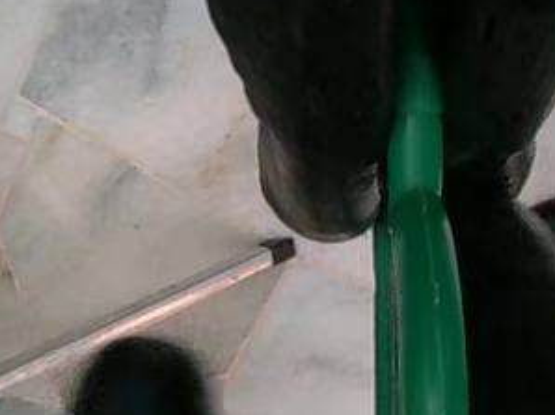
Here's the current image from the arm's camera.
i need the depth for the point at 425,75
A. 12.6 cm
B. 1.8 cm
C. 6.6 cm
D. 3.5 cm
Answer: C. 6.6 cm
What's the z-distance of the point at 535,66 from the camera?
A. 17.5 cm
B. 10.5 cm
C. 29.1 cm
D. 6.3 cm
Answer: D. 6.3 cm
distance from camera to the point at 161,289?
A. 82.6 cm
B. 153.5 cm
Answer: A. 82.6 cm
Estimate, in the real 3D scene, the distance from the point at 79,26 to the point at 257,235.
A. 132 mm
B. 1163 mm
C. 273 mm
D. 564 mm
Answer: C. 273 mm
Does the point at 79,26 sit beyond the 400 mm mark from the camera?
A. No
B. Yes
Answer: B. Yes
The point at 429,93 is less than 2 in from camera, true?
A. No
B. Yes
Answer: A. No
